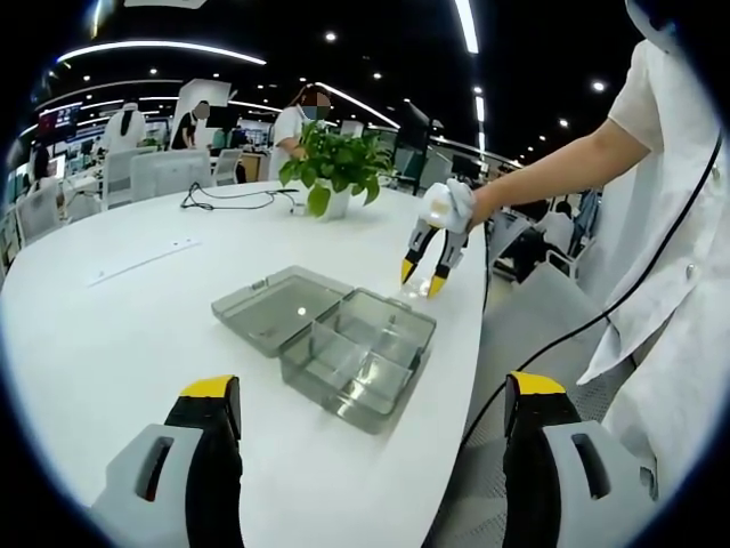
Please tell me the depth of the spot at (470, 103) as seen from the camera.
3.609 metres

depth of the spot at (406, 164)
1.983 metres

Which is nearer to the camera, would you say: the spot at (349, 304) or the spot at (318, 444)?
the spot at (318, 444)

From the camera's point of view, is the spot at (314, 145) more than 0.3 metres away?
yes

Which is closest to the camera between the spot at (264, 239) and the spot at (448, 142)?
the spot at (264, 239)

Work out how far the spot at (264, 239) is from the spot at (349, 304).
0.317 metres

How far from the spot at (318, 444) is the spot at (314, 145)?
0.736 metres

